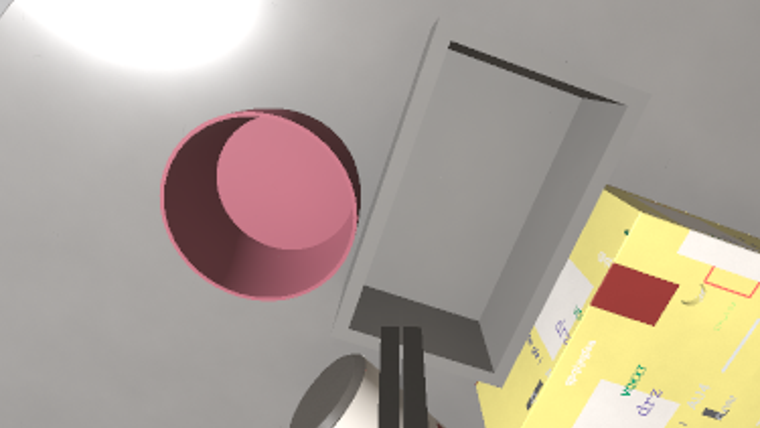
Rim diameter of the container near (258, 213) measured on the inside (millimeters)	89
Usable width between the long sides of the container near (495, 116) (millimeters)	81
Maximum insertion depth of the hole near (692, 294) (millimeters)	4
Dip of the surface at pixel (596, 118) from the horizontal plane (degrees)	90
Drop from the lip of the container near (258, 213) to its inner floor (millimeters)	53
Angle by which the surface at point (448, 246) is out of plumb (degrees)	90
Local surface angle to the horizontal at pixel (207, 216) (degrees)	84
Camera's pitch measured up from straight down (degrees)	18
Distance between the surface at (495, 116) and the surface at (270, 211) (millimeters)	140
